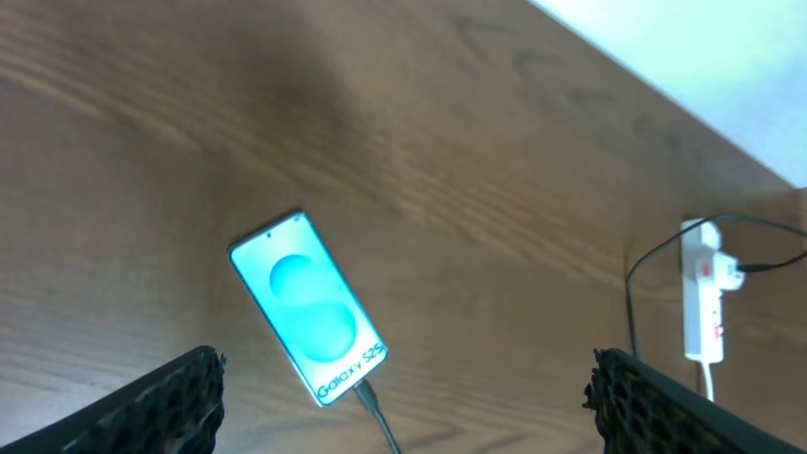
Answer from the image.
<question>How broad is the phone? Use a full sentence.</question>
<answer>The phone measures 6.7cm across.</answer>
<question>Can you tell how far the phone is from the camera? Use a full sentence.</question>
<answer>The phone is at a depth of 32.7cm.</answer>
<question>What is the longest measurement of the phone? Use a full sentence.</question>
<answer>Based on the photo, the length of the phone is estimated at 14.6cm.</answer>
